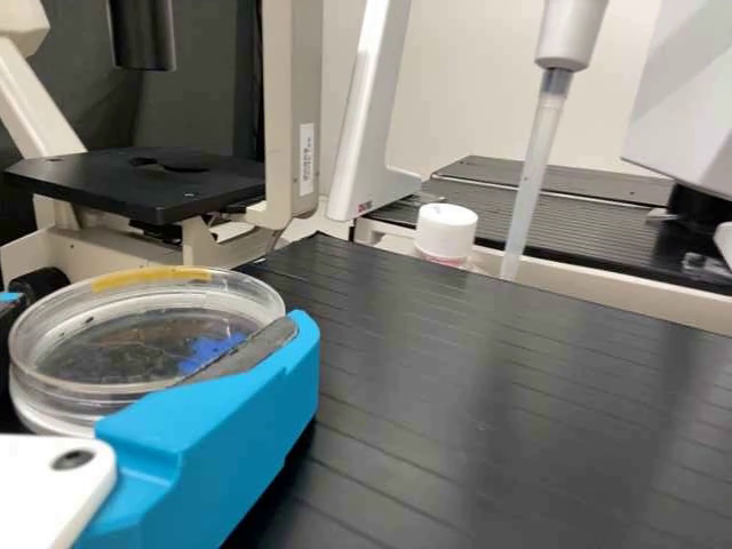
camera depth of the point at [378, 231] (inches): 16.3
